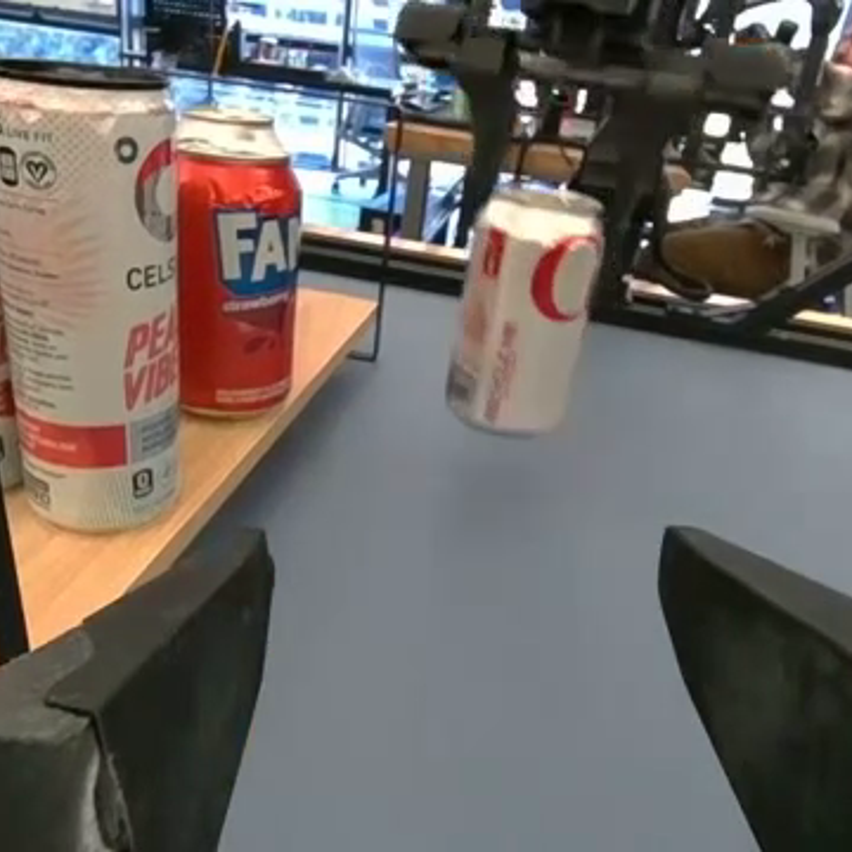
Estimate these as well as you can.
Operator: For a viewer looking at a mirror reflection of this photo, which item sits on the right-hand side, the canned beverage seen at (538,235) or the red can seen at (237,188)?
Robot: The red can.
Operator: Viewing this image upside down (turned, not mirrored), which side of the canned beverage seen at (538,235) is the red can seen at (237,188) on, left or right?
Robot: Right.
